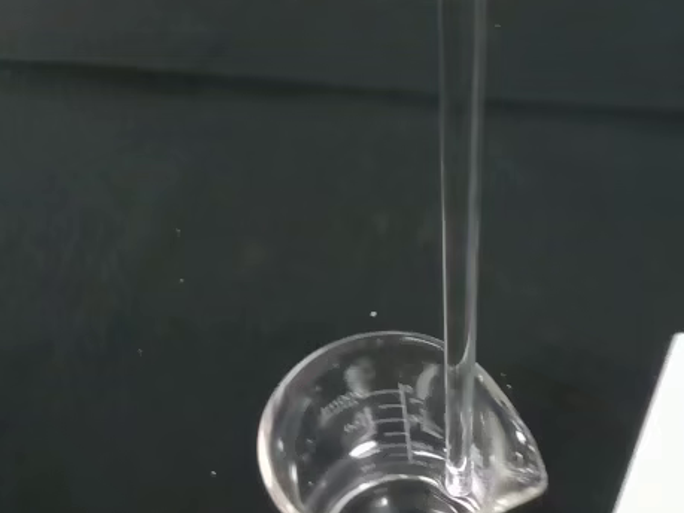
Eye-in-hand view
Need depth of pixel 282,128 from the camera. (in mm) 473 mm
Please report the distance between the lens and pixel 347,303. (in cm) 39.3 cm
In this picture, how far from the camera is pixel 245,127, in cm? 47.8 cm
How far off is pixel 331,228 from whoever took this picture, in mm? 423 mm
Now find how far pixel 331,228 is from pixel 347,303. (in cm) 4.5 cm
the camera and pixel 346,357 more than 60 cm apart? no
